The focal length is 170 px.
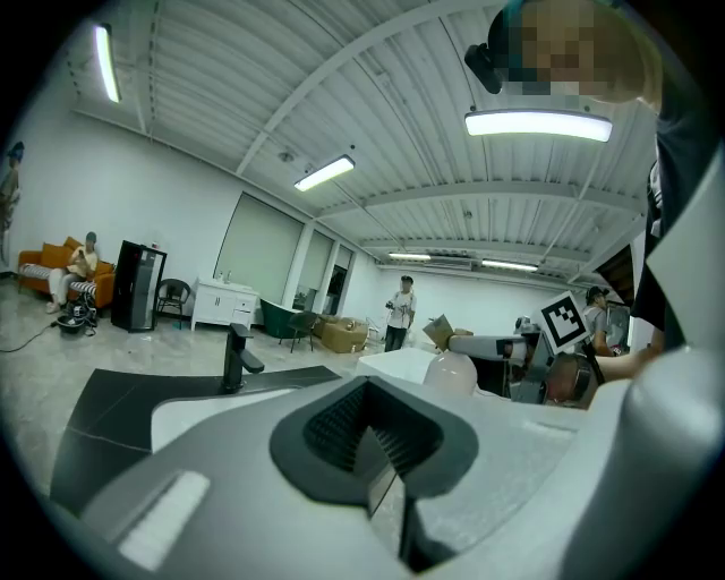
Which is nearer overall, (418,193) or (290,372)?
(290,372)

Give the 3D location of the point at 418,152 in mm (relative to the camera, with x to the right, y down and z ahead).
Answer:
(593, -1503, 1497)

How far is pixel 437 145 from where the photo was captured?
4.448 ft

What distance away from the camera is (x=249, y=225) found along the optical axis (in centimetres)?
273.1

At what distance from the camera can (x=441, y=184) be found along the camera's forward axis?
6.231 ft

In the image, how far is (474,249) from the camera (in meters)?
2.986

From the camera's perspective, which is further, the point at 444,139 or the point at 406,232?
the point at 406,232

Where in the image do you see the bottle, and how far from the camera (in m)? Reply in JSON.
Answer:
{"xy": [450, 370], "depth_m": 0.211}

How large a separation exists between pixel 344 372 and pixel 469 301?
352.6cm

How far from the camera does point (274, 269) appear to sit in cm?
330.4

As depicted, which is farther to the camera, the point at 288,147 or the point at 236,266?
the point at 236,266

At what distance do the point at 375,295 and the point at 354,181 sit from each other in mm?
3443

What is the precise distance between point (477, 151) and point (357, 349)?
3.610 meters

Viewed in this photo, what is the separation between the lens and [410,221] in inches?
120.93

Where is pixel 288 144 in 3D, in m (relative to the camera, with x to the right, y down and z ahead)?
(-0.958, -1.879, 1.675)

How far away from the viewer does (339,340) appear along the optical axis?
3067mm

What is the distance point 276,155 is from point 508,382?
3052mm

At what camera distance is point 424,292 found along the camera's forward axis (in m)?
4.620
